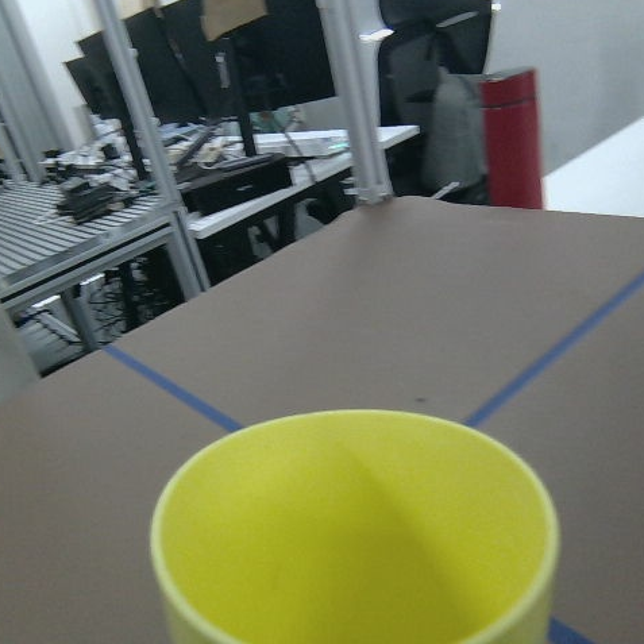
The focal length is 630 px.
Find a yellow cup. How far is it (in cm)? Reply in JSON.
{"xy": [343, 525], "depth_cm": 14.6}
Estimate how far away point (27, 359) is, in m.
1.17
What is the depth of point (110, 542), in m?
0.39
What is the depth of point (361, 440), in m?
0.15
